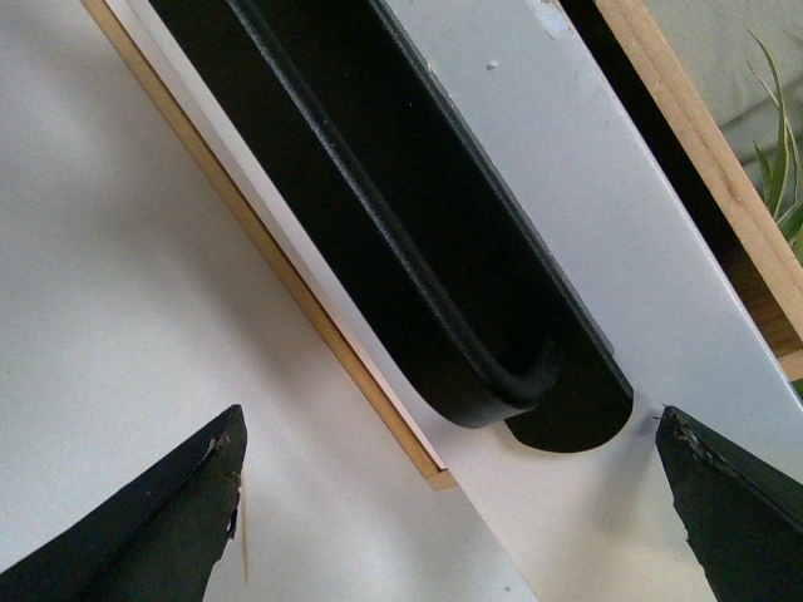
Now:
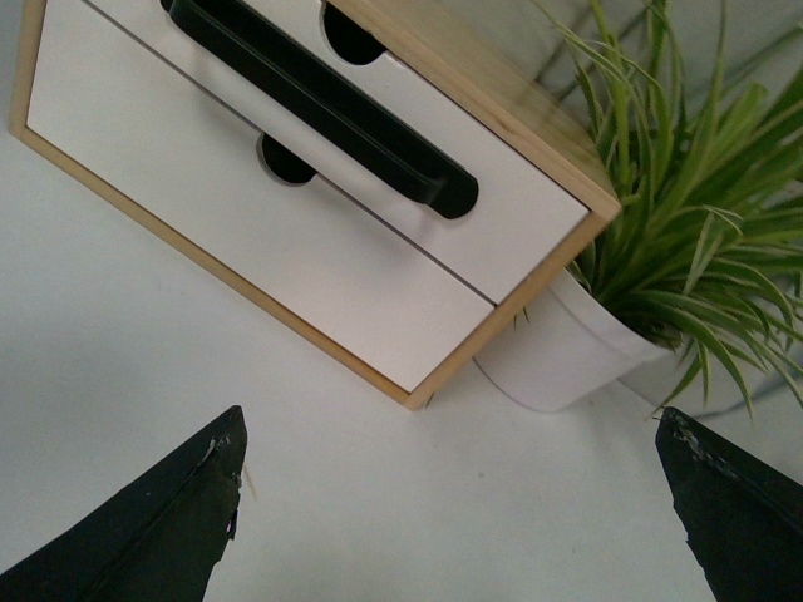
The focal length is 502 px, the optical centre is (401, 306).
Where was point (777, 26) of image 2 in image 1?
out of view
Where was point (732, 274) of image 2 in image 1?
out of view
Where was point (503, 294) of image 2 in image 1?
hidden
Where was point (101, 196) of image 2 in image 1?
[166, 113]
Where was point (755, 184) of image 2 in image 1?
out of view
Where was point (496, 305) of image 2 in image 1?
hidden
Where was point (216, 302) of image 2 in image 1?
[264, 288]
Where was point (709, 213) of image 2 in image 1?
out of view
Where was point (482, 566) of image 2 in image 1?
out of view
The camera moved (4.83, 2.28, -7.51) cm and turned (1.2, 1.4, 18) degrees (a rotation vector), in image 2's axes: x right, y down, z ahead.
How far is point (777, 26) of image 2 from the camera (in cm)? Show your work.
In image 1: out of view, so can't triangulate
Estimated depth ≈ 38.5 cm
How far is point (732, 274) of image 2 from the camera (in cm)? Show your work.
In image 1: out of view, so can't triangulate
Estimated depth ≈ 36.4 cm
